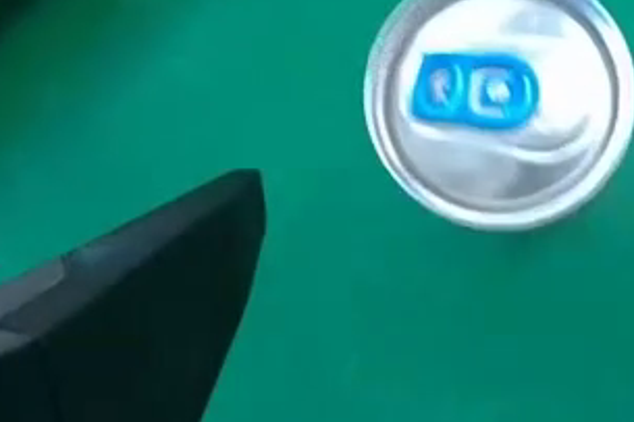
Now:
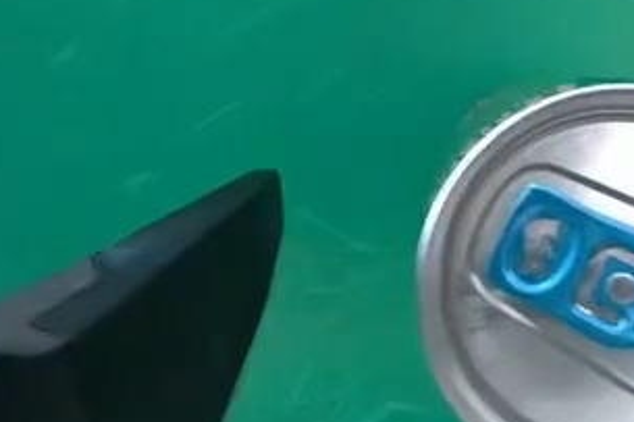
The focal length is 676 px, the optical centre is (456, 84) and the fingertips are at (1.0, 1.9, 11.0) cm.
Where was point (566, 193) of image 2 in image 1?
[445, 49]
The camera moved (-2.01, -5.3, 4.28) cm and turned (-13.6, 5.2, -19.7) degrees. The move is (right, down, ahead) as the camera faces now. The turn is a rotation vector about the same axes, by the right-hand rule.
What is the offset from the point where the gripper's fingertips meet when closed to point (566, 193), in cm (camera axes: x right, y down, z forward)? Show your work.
Same point in image 1: (445, 49)
Lens distortion: small
Corrected for the turn = (445, 49) rotated by (13.6, -5.2, 19.7) degrees = (424, -127)
Shift in y = -127 − 193 = -320 px
Pixels from centre = -127 − 84 = -211 px
Depth = (focal length × move down − pixels from centre × move ahead) ÷ shift = (676 × (-5.3) − (-211) × 4.28) ÷ (-320) = (-3582.8 − (-903.08)) ÷ (-320) = -2679.72 ÷ (-320) = 8.4 cm
Right of the camera = (x − centre x) × depth ÷ focal length = (566 − 456) × 8.4 ÷ 676 = 1.4 cm
Down from the camera = (y − centre y) × depth ÷ focal length = (193 − 84) × 8.4 ÷ 676 = 1.4 cm
From the fingertips = (right, down, depth) − fingertips = (1.4, 1.4, 8.4) − (1.0, 1.9, 11.0) = (0.4, -0.5, -2.6) cm
Between the fingers? maybe
